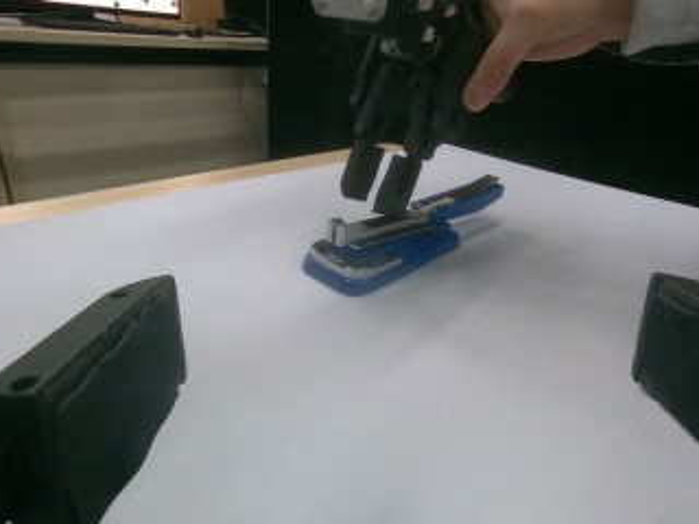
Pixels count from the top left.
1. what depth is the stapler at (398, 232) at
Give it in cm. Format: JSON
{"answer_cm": 34.4}
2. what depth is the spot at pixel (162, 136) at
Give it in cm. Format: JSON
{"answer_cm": 159.5}
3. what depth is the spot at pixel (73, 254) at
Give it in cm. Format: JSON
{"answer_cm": 32.2}
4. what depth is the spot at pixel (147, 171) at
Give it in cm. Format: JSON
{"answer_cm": 160.4}
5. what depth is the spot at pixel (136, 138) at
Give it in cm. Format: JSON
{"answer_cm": 154.1}
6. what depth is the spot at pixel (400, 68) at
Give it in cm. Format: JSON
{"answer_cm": 30.1}
